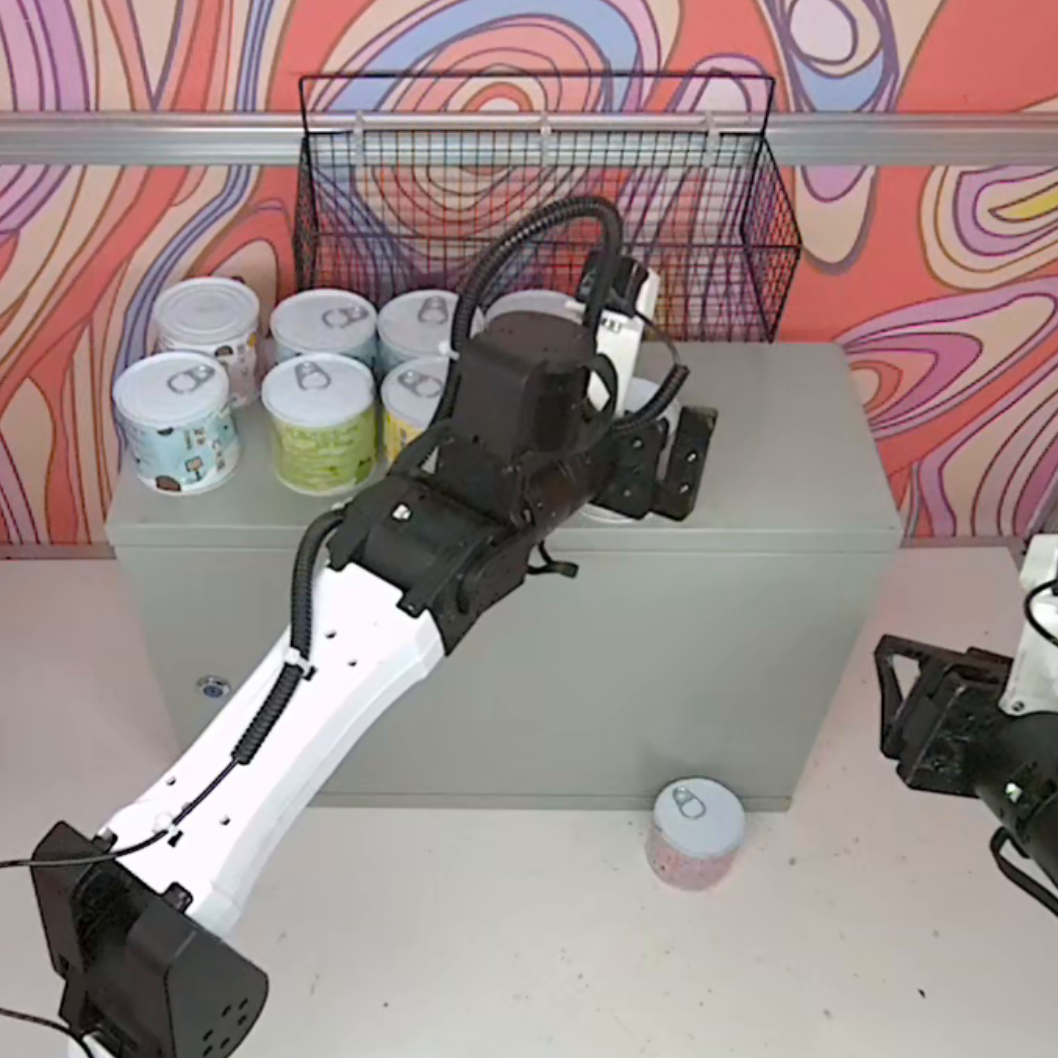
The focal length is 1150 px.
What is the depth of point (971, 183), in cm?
98.4
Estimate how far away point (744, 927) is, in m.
0.983
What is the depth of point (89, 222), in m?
0.991
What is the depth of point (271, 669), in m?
0.540
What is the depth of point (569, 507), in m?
0.649
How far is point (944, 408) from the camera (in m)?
1.156
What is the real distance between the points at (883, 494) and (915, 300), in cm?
36.9
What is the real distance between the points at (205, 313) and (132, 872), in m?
0.458
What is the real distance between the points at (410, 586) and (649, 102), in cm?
59.6
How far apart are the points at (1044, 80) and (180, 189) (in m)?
0.713
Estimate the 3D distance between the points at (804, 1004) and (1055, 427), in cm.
66.9
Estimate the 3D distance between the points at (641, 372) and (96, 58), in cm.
54.3
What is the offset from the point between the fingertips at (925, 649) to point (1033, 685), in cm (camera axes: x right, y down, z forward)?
1.5, 1.9, -9.4
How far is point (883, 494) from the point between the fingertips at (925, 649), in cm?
15.9
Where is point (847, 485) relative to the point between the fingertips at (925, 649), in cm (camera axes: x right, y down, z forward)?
-0.4, -11.4, 12.0
